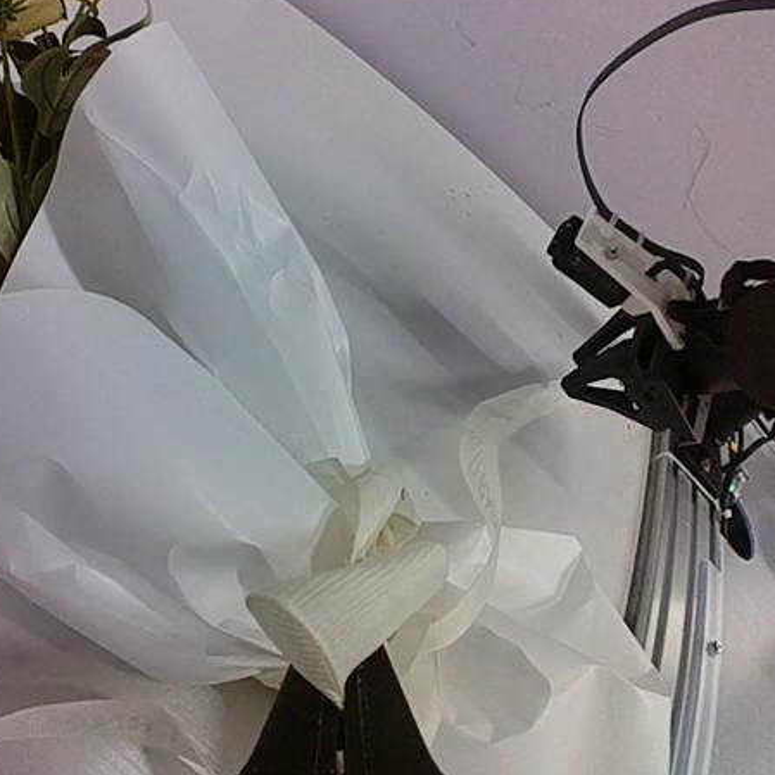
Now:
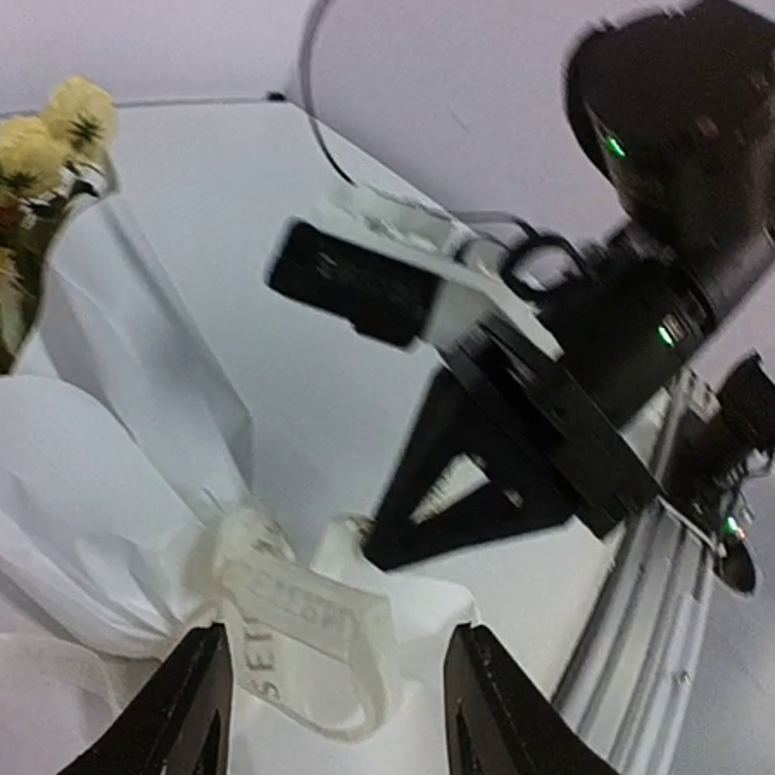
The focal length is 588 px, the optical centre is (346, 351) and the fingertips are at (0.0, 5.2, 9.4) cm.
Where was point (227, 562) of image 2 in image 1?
[369, 545]
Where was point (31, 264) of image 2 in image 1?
[30, 119]
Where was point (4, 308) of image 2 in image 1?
out of view
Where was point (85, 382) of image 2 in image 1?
[132, 297]
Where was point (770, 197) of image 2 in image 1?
out of view
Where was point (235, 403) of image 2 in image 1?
[337, 324]
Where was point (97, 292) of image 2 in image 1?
[159, 159]
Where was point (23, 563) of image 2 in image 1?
[60, 588]
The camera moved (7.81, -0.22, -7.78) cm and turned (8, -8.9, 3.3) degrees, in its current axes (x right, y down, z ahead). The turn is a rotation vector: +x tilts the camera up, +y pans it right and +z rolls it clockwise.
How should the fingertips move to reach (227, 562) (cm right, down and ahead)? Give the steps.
In image 1: (369, 545)
Lens distortion: small
Corrected for the turn = (369, 545) rotated by (-8, 8.9, -3.3) degrees = (481, 642)
Shift in x = 481 − 227 = 254 px
Pixels from centre = 481 − 346 = 135 px
Depth = (focal length × move right − pixels from centre × move ahead) / shift = (588 × 7.81 − 135 × (-7.78)) / 254 = (4592.28 − (-1050.3)) / 254 = 5642.58 / 254 = 22.2 cm
Right of the camera ≈ -4.7 cm
Down from the camera ≈ 8.4 cm
From the fingertips = (right, down, depth) − fingertips = (-4.7, 8.4, 22.2) − (0.0, 5.2, 9.4) = (-4.7, 3.2, 12.8) cm
Between the fingers? no
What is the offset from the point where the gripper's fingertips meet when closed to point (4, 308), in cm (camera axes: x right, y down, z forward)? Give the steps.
In image 1: out of view, so can't triangulate
Depth by eye ≈ 24.8 cm
Right of the camera ≈ -16.3 cm
Down from the camera ≈ -2.1 cm
From the fingertips = (right, down, depth) − fingertips = (-16.3, -2.1, 24.8) − (0.0, 5.2, 9.4) = (-16.3, -7.3, 15.4) cm
Between the fingers? no
